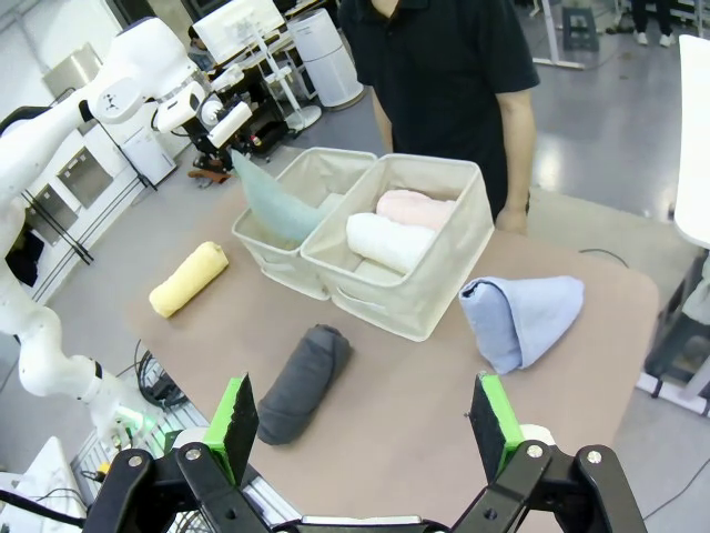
Prompt: what depth is the surface at x=566, y=408 at
(Unit: m)
Response: It's about 0.488 meters away.

Prompt: Please tell me the depth of the surface at x=384, y=284 as seen from the camera. (Unit: m)
Response: Around 0.549 meters.

Prompt: For this image, determine the depth of the surface at x=392, y=347. (Unit: m)
Response: Roughly 0.657 meters.

Prompt: Which one is more in the foreground, the surface at x=233, y=209 or the surface at x=627, y=231?
Response: The surface at x=233, y=209 is in front.

Prompt: Give the depth of the surface at x=559, y=193 relative to the camera. (Unit: m)
Response: Close to 1.867 meters.

